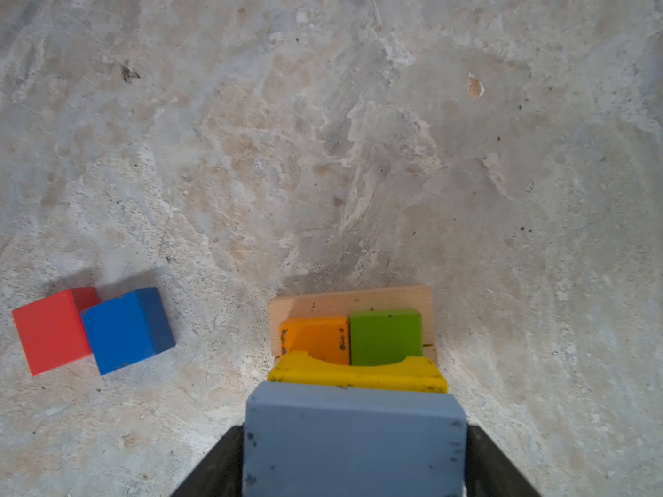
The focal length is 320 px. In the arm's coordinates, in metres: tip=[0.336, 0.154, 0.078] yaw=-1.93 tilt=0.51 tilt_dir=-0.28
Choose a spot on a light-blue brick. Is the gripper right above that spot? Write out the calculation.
Light-blue brick: at (352, 452)
Spot straight below the gripper: (349, 446)
Error right in the image ≈ 0.002 m
Error up in the image ≈ 0.004 m
Image right, in the arm's axes = (cos(yaw), sin(yaw)) = (cos(-1.93), sin(-1.93)) = (-0.352, -0.936)
Image up, in the arm's axes = (-sin(yaw), cos(yaw)) = (0.936, -0.352)
Move = error right × image right + error up × image up = 0.002 × (-0.352, -0.936) + 0.004 × (0.936, -0.352) = (0.003, -0.003) m
New position = tip + move = (0.336, 0.154) + (0.003, -0.003) = (0.339, 0.151) m
Distance to move = √(0.003² + (-0.003)²) = 0.004 m
Lined up (within 0.02 m)? 0.004 < 0.02, so yes
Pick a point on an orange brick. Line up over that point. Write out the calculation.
Orange brick: at (320, 337)
Spot straight below the gripper: (349, 446)
Error right in the image ≈ -0.013 m
Error up in the image ≈ 0.024 m
Image right, in the arm's axes = (cos(yaw), sin(yaw)) = (cos(-1.93), sin(-1.93)) = (-0.352, -0.936)
Image up, in the arm's axes = (-sin(yaw), cos(yaw)) = (0.936, -0.352)
Move = error right × image right + error up × image up = -0.013 × (-0.352, -0.936) + 0.024 × (0.936, -0.352) = (0.027, 0.004) m
New position = tip + move = (0.336, 0.154) + (0.027, 0.004) = (0.363, 0.158) m
Distance to move = √(0.027² + 0.004²) = 0.027 m
Lined up already (within 0.02 m)? 0.027 ≥ 0.02, so no
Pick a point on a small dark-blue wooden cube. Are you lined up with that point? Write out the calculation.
Small dark-blue wooden cube: at (126, 325)
Spot straight below the gripper: (349, 446)
Error right in the image ≈ -0.105 m
Error up in the image ≈ 0.027 m
Image right, in the arm's axes = (cos(yaw), sin(yaw)) = (cos(-1.93), sin(-1.93)) = (-0.352, -0.936)
Image up, in the arm's axes = (-sin(yaw), cos(yaw)) = (0.936, -0.352)
Move = error right × image right + error up × image up = -0.105 × (-0.352, -0.936) + 0.027 × (0.936, -0.352) = (0.062, 0.089) m
New position = tip + move = (0.336, 0.154) + (0.062, 0.089) = (0.398, 0.243) m
Distance to move = √(0.062² + 0.089²) = 0.108 m
Lined up (within 0.02 m)? 0.108 ≥ 0.02, so no
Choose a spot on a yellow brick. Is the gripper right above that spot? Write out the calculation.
Yellow brick: at (414, 374)
Spot straight below the gripper: (349, 446)
Error right in the image ≈ 0.021 m
Error up in the image ≈ 0.016 m
Image right, in the arm's axes = (cos(yaw), sin(yaw)) = (cos(-1.93), sin(-1.93)) = (-0.352, -0.936)
Image up, in the arm's axes = (-sin(yaw), cos(yaw)) = (0.936, -0.352)
Move = error right × image right + error up × image up = 0.021 × (-0.352, -0.936) + 0.016 × (0.936, -0.352) = (0.008, -0.025) m
New position = tip + move = (0.336, 0.154) + (0.008, -0.025) = (0.344, 0.129) m
Distance to move = √(0.008² + (-0.025)²) = 0.026 m
Lined up (within 0.02 m)? 0.026 ≥ 0.02, so no
